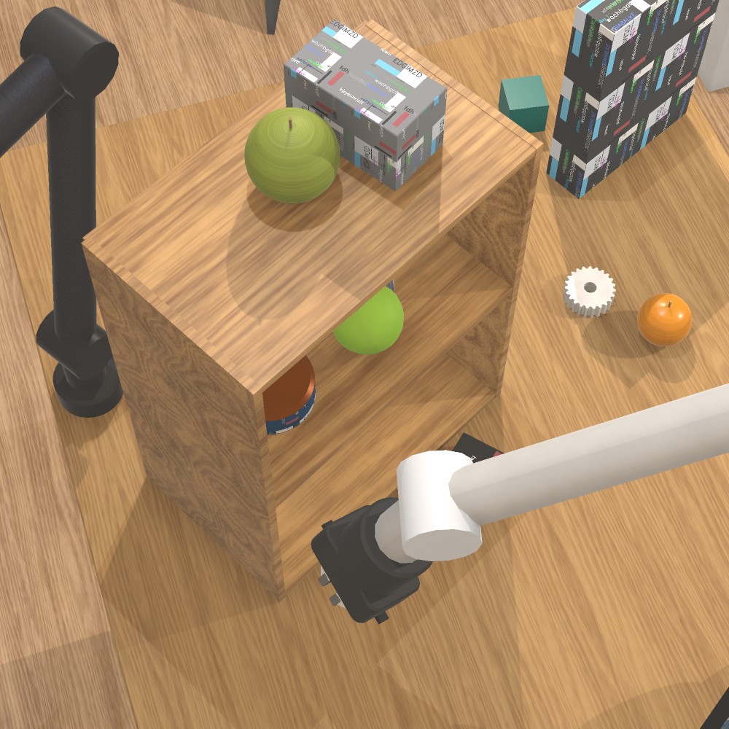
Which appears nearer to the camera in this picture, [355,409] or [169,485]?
[355,409]

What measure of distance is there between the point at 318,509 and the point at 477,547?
393 millimetres

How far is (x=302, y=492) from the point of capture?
5.096 ft

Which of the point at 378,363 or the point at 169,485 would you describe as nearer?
the point at 378,363

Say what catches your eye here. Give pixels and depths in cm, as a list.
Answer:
- box (368, 102): 117.8 cm

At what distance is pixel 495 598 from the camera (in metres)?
1.504

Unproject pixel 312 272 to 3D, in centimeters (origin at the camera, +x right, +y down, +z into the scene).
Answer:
(-4.2, -7.4, 118.3)

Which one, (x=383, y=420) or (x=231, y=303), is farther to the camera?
(x=383, y=420)

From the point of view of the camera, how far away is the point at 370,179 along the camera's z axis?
1.230m

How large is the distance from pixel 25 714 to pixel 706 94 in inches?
66.47

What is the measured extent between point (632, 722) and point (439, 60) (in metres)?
0.867

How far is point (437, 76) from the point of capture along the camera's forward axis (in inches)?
50.63

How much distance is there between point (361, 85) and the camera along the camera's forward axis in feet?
3.894

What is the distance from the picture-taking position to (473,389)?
5.304 ft

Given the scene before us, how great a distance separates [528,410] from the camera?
161.4 cm

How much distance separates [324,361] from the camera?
4.552 ft

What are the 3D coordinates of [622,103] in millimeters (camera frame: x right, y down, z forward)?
(289, -293, 1655)

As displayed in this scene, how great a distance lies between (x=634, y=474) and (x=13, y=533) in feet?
4.893
